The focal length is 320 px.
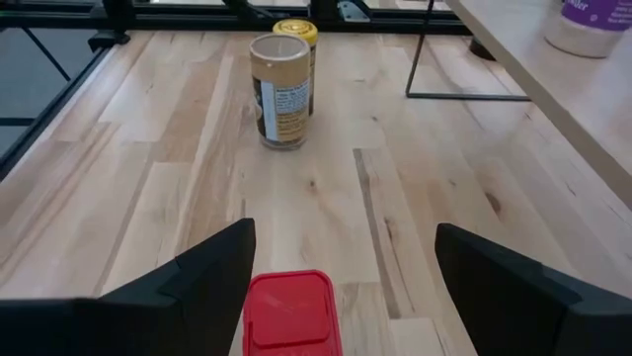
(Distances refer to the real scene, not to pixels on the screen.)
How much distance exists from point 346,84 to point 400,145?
14.7 centimetres

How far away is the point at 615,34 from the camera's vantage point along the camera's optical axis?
224 millimetres

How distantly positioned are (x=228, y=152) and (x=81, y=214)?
0.152m

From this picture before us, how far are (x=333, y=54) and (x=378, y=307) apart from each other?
42.6 centimetres

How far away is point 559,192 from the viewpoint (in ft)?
1.133

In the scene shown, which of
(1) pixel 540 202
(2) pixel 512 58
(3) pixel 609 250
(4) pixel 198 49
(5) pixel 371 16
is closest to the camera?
(2) pixel 512 58

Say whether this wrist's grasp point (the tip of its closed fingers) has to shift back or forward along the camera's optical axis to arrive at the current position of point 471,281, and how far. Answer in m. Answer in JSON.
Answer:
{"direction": "back", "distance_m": 0.023}

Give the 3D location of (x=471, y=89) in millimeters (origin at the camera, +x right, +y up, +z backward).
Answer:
(234, 139, -481)

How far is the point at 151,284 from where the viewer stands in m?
0.062

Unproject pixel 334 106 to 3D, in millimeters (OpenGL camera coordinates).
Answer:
(24, 102, -436)

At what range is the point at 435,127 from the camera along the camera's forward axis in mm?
414

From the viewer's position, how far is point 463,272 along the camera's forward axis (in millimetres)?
90

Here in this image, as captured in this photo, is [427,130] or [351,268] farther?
[427,130]

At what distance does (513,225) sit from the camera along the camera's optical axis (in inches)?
12.25

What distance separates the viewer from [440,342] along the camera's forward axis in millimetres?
235

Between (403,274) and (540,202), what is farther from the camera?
(540,202)

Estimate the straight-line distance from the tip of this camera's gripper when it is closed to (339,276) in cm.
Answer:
17.0

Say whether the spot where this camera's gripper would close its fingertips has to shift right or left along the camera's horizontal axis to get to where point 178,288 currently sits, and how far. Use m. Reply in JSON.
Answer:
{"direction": "left", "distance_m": 0.037}

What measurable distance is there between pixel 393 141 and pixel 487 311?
0.325m

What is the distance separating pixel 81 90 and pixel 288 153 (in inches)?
12.37

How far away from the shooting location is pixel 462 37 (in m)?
0.613

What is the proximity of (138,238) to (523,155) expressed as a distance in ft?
1.409

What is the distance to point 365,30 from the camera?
603mm

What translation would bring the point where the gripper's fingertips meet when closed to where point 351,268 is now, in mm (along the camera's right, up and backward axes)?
(19, -56, -164)

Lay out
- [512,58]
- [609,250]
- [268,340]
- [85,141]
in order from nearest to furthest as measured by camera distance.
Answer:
[268,340], [512,58], [609,250], [85,141]

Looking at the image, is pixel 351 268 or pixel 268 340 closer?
pixel 268 340

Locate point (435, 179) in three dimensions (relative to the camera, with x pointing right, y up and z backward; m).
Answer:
(0.130, 0.002, -0.350)
